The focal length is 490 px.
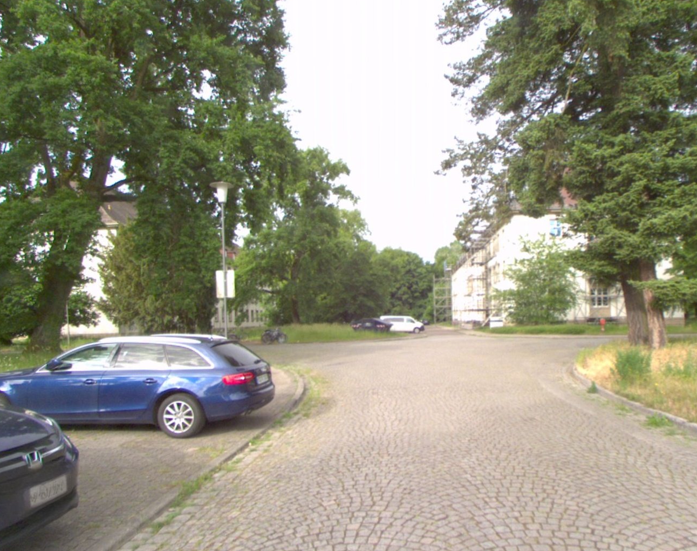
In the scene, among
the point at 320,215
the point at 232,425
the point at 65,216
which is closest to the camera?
the point at 232,425

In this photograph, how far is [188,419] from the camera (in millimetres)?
6958

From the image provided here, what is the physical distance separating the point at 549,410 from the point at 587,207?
24.4 feet

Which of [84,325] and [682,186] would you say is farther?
[84,325]

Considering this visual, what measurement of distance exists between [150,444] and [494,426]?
16.9ft

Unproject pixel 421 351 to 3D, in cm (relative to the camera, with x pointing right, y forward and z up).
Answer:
(361, 2320, -370)

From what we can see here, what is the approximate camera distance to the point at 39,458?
358 centimetres

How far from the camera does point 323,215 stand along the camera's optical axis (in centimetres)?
5844

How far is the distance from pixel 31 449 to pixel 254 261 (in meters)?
54.2

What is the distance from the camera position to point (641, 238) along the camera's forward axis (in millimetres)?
12862

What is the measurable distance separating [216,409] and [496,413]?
15.2ft

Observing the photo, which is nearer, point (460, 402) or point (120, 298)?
point (460, 402)

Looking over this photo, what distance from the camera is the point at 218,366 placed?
7.22 metres

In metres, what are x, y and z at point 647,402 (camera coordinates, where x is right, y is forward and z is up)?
(5.30, 7.98, -2.23)

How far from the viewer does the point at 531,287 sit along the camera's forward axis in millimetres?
41151

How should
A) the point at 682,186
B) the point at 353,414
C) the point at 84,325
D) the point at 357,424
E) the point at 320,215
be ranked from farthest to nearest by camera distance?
the point at 320,215, the point at 84,325, the point at 682,186, the point at 353,414, the point at 357,424

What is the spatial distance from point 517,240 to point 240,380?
148ft

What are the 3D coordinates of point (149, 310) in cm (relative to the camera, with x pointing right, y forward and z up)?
(-1584, 4172, -300)

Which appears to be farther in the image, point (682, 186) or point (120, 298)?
point (120, 298)

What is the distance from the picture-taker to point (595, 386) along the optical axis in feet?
34.6

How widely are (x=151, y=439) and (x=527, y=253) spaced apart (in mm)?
45415

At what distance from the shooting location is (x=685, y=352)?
41.4ft

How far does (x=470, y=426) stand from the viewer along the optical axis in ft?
24.5
